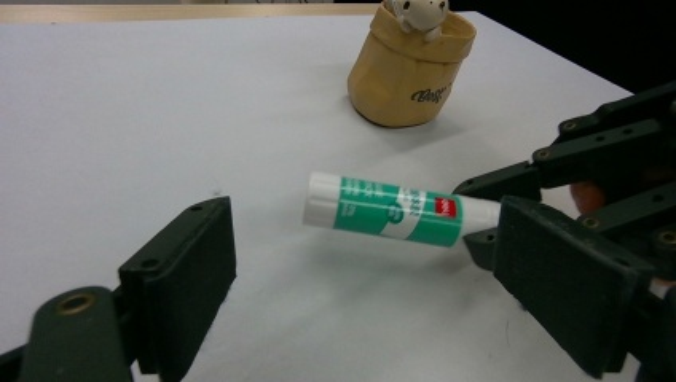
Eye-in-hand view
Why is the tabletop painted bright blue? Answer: The tabletop isn't blue; it is white or pale grey.
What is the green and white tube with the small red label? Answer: It looks like a glue stick.
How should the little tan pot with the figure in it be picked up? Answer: Gently by its sides, kept upright
Which one is more in the foreground, pixel (483, 77) or pixel (482, 350)? Answer: Pixel (482, 350).
Looking at this photo, what's the depth of pixel (82, 279)? (in centimeters) Answer: 14.7 cm.
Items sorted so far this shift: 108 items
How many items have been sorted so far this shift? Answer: 108 items
In terms of distance from the camera, does the glue stick at (381, 210) exceed the cup at (410, 72)? Answer: No.
